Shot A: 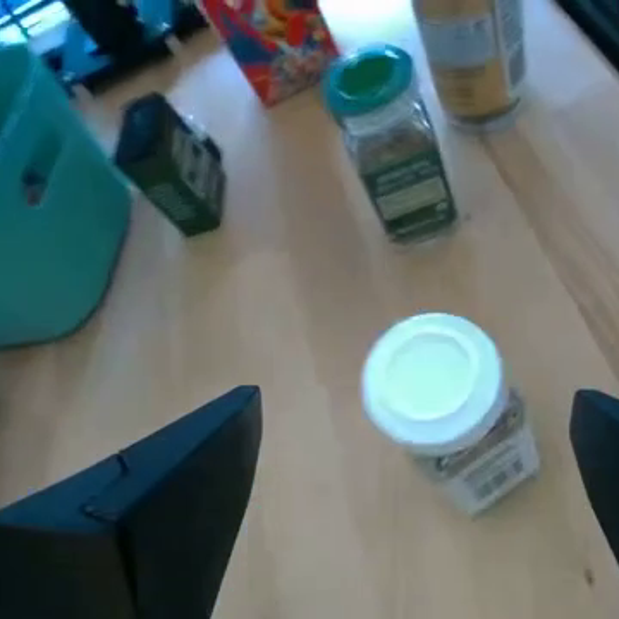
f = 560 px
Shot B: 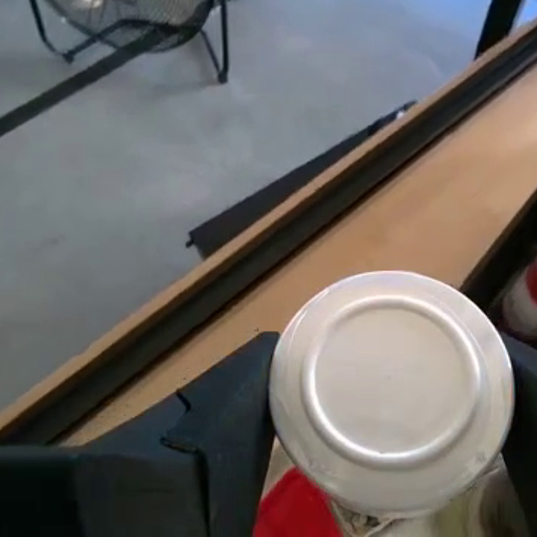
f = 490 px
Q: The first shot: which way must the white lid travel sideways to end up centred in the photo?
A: left
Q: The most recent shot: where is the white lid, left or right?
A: right
